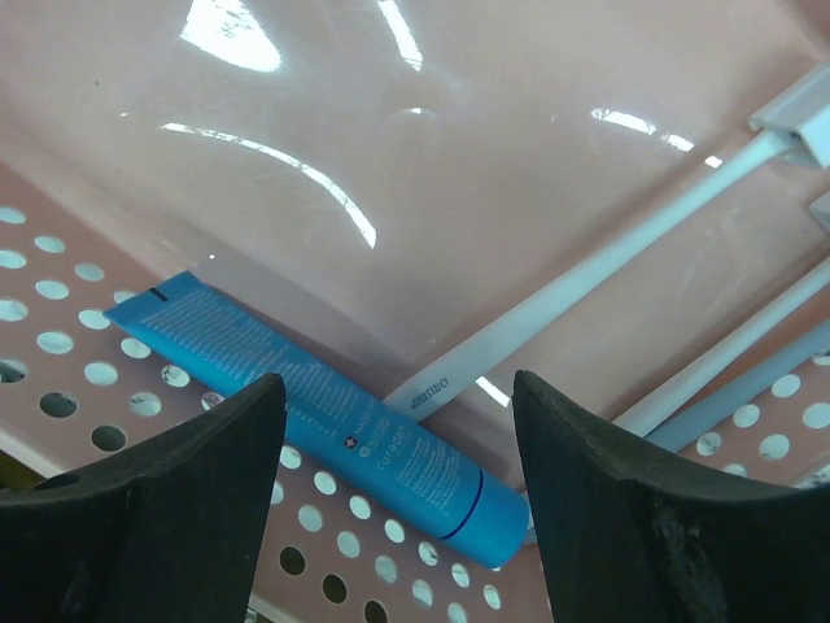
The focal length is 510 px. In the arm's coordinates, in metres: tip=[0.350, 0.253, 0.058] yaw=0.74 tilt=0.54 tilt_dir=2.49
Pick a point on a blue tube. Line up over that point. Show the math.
Blue tube: pixel (391, 457)
Where the gripper would land: (414, 334)
Offset right in the image ≈ -0.004 m
Offset up in the image ≈ -0.029 m
Image right, in the arm's axes = (cos(yaw), sin(yaw)) = (cos(0.74), sin(0.74)) = (0.738, 0.674)
Image up, in the arm's axes = (-sin(yaw), cos(yaw)) = (-0.674, 0.738)
Move = offset right × image right + offset up × image up = -0.004 × (0.738, 0.674) + (-0.029) × (-0.674, 0.738) = (0.017, -0.024) m
Goal = tip + move = (0.350, 0.253) + (0.017, -0.024) = (0.367, 0.229) m
Distance to move = √(0.017² + (-0.024)²) = 0.029 m
Lined up before the move (within 0.02 m)? 0.029 ≥ 0.02, so no
